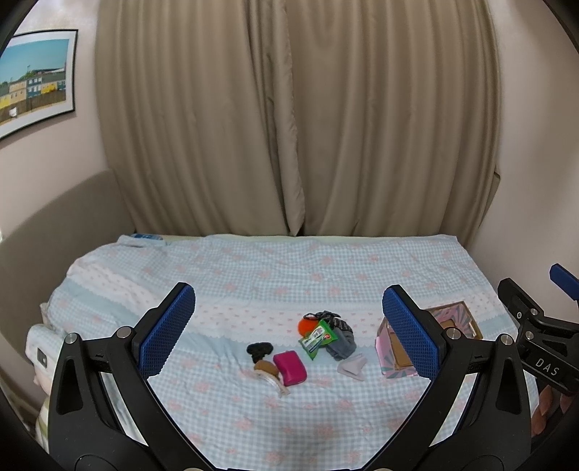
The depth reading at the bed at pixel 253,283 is 84.9 cm.
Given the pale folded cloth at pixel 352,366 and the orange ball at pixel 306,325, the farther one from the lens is the orange ball.
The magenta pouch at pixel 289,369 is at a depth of 50.5 cm.
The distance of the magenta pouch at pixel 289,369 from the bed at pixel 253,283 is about 40.4 cm.
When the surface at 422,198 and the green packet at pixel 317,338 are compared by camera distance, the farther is the surface at 422,198.
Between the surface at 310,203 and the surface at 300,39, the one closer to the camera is the surface at 300,39.
